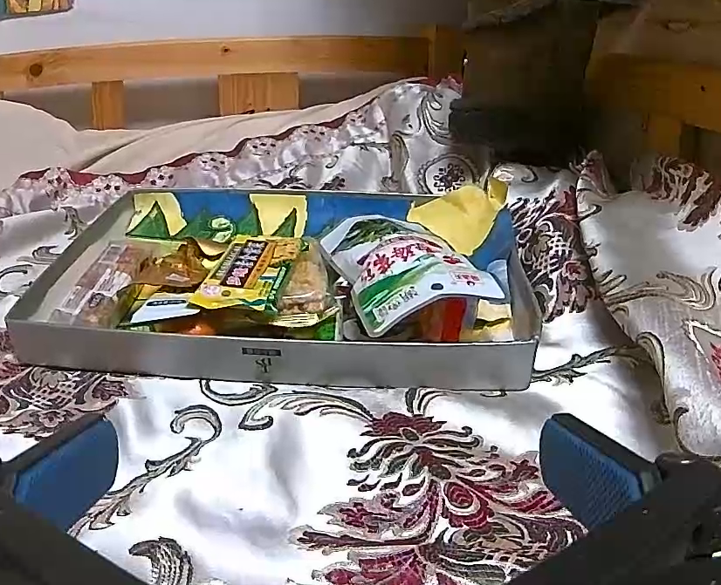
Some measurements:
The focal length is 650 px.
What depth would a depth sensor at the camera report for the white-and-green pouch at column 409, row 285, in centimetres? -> 39.2
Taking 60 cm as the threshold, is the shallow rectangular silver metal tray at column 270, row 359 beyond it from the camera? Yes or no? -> No.
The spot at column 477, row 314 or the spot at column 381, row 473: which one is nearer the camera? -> spot at column 381, row 473
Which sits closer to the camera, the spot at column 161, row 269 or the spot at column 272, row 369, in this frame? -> spot at column 272, row 369
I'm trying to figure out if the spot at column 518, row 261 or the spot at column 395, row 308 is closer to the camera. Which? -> spot at column 395, row 308
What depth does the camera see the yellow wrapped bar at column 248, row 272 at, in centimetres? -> 43.0
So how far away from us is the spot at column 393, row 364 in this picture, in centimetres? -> 38.5
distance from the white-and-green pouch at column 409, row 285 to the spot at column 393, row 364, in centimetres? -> 4.8
